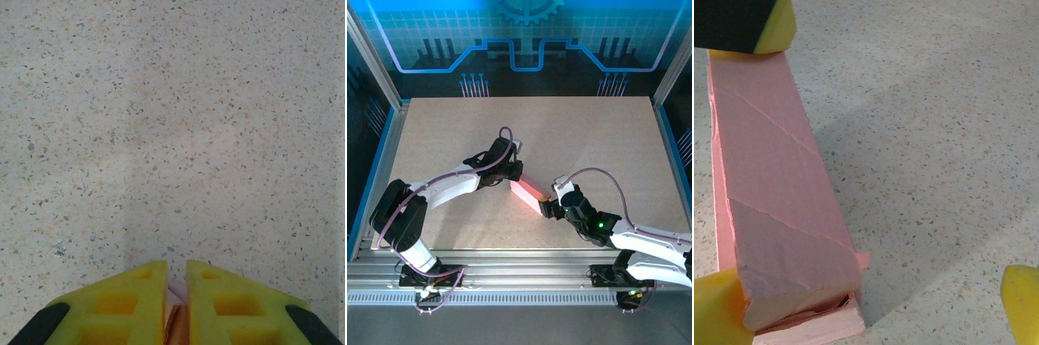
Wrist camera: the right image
Prompt: alignment move for the paper box located at [776, 208]?
Response: left 1.4 inches / up 0.8 inches

Prompt: How far does the arm still need to advance before the fingertips are even with the paper box located at [776, 208]?
Response: 0.4 inches

